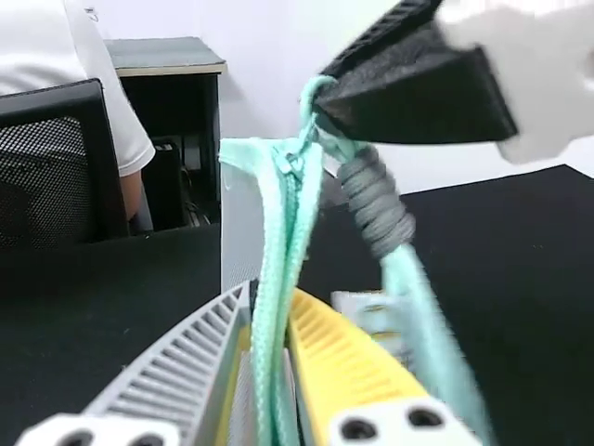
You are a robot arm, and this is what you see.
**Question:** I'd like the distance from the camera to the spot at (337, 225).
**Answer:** Approximately 52.1 cm.

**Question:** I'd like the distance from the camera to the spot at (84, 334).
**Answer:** Approximately 36.8 cm.

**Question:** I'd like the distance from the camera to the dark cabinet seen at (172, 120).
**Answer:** Approximately 186.2 cm.

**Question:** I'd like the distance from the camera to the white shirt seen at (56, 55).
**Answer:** Approximately 53.5 cm.

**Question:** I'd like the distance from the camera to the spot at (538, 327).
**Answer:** Approximately 39.2 cm.

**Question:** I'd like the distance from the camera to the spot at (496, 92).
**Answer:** Approximately 8.5 cm.

